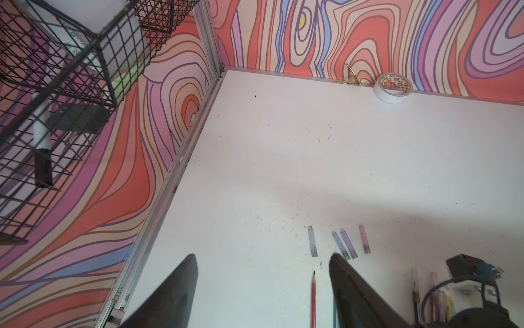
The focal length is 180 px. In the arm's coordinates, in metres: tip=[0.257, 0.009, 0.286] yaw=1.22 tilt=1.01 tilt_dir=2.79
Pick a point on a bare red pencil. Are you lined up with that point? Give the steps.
Bare red pencil: pixel (313, 298)
Where the gripper would land, going straight down: (263, 275)
Offset right in the picture ≈ 0.083 m
Offset up in the picture ≈ -0.032 m
Picture right, in the arm's axes = (cos(yaw), sin(yaw)) = (cos(1.22), sin(1.22)) = (0.344, 0.939)
Picture up, in the arm's axes = (-sin(yaw), cos(yaw)) = (-0.939, 0.344)
Move = offset right * picture right + offset up * picture up = 0.083 * (0.344, 0.939) + (-0.032) * (-0.939, 0.344) = (0.059, 0.067) m
Goal = tip + move = (0.257, 0.009) + (0.059, 0.067) = (0.316, 0.076) m
Length of the move = sqrt(0.059^2 + 0.067^2) = 0.089 m
Lined up (within 0.02 m)? 0.089 >= 0.02, so no
